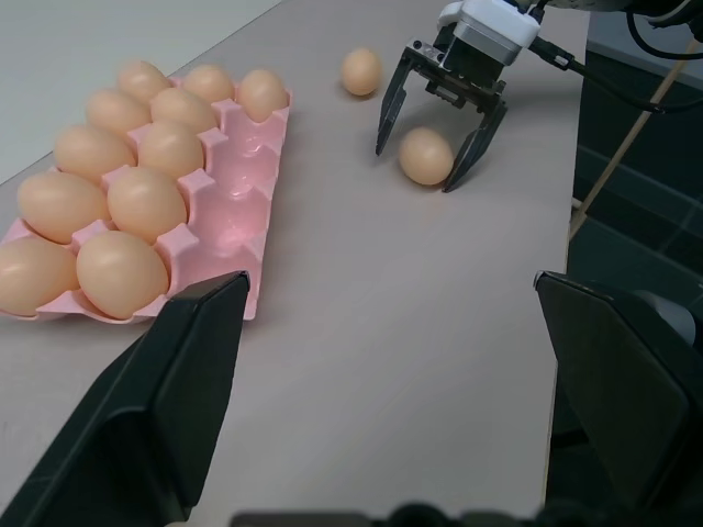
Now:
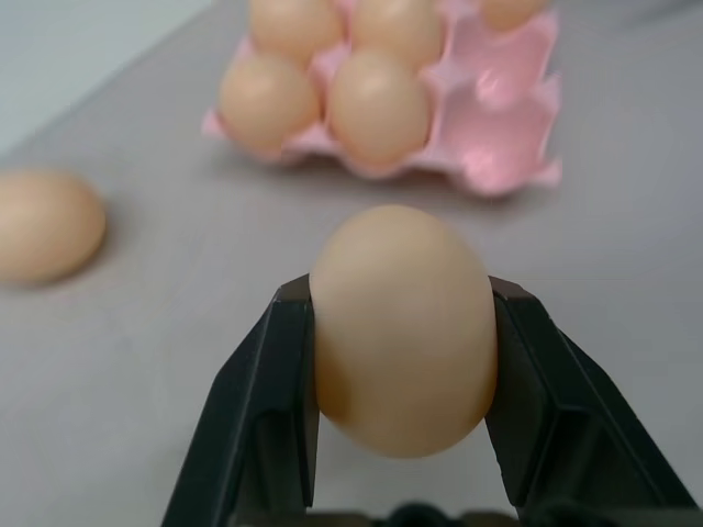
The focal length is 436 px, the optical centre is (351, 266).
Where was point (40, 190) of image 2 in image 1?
out of view
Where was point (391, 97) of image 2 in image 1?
[124, 266]
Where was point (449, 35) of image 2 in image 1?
[192, 203]
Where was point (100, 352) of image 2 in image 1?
out of view
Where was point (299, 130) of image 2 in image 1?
[52, 296]
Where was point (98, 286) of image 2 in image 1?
out of view
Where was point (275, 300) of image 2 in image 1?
on the gripper
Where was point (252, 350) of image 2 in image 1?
on the gripper
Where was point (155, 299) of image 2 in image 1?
out of view
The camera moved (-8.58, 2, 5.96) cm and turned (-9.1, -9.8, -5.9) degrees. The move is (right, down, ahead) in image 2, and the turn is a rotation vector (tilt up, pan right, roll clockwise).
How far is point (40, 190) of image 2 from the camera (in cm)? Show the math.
Same point in image 1: out of view, so can't triangulate
Depth ≈ 15.5 cm
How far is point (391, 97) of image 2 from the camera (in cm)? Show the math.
Same point in image 1: (124, 266)
Lens distortion: small
Without the rotation = (124, 266) rotated by (9.1, 9.8, 5.9) degrees = (214, 180)
Parallax in x = 214 - 391 = -177 px
Pixels from centre = 214 - 351 = -137 px
Depth = (focal length · move right - pixels from centre · move ahead) / parallax = (436 · (-8.58) - (-137) · 5.96) / (-177) = (-3740.88 - (-816.52)) / (-177) = -2924.36 / (-177) = 16.5 cm
